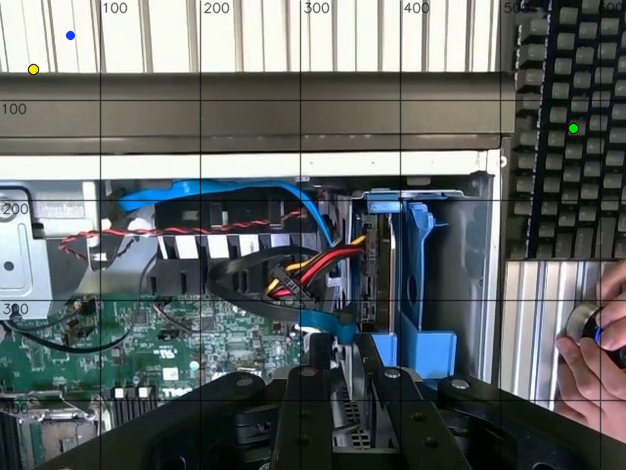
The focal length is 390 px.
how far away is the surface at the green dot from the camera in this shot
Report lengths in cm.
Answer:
31.9 cm
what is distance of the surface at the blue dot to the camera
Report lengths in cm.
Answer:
32.5 cm
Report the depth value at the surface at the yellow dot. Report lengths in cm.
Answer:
32.6 cm
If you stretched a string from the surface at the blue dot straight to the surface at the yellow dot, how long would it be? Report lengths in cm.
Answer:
4.2 cm
